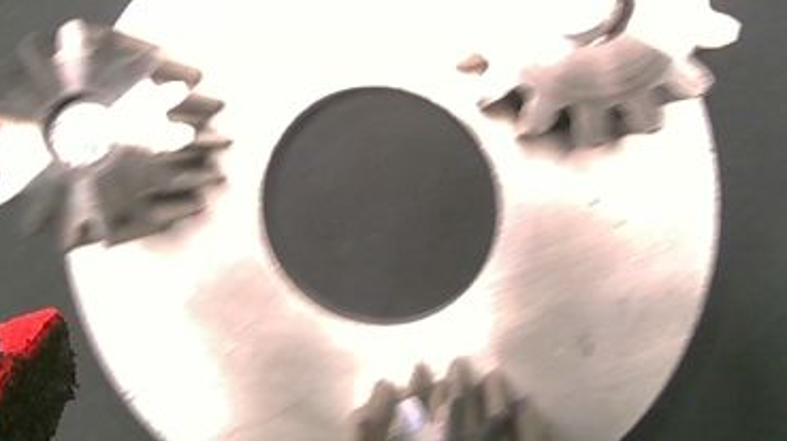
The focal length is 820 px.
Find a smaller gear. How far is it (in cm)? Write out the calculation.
Position in the image: (101, 139)
Endpoints: (4, 87), (201, 201)
Size in pixels = √((201 - 4)² + (201 - 87)²) = 228 px
Actual size ≈ 4.3 cm
Distance from the camera = focal length × actual size / size in pixels = 820 × 4.3 / 228 = 15.5 cm
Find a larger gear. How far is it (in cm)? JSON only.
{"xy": [608, 75], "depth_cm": 13.7}
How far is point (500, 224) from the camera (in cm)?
16.7
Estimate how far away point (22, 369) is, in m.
0.08
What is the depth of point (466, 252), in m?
0.17
